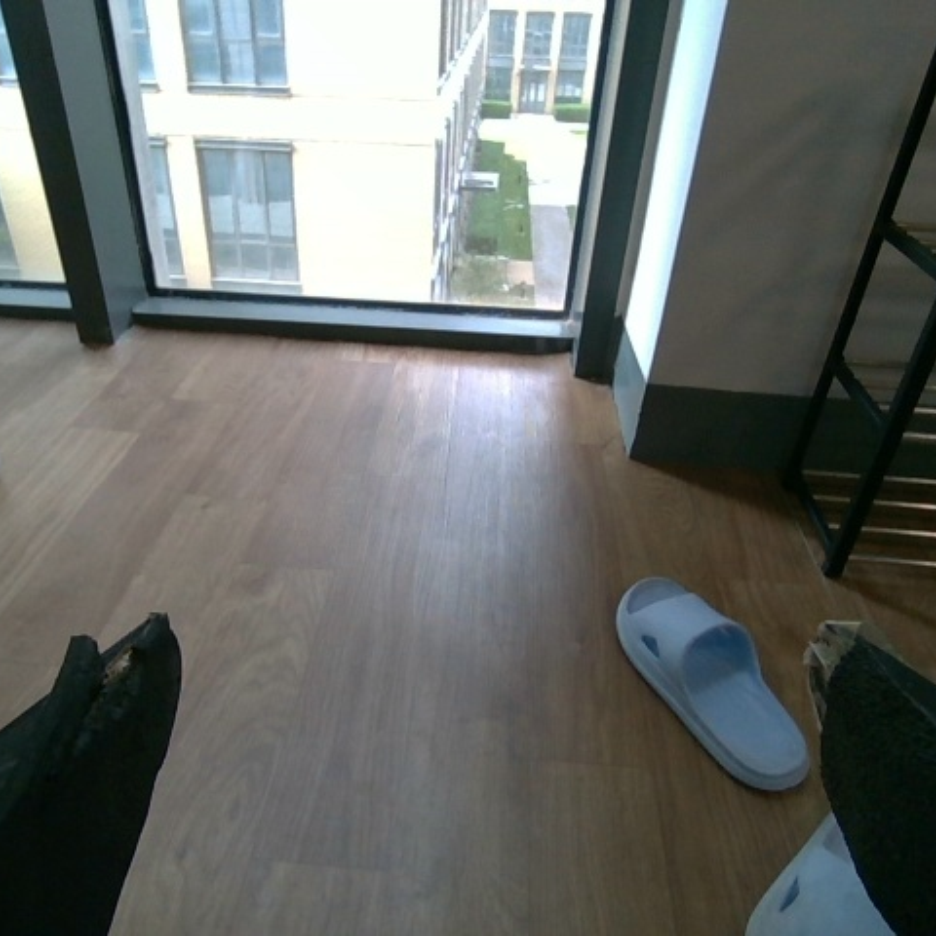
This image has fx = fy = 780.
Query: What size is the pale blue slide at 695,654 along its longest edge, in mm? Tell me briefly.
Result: The longest side of the pale blue slide at 695,654 is approximately 236 mm.
